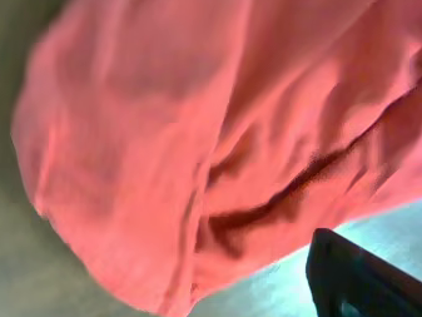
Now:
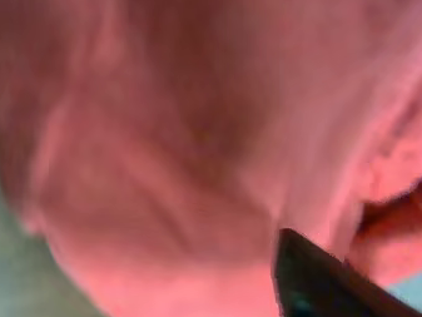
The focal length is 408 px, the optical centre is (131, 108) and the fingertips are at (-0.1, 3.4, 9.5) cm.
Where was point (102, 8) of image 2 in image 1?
[61, 116]
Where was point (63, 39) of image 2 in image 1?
[47, 128]
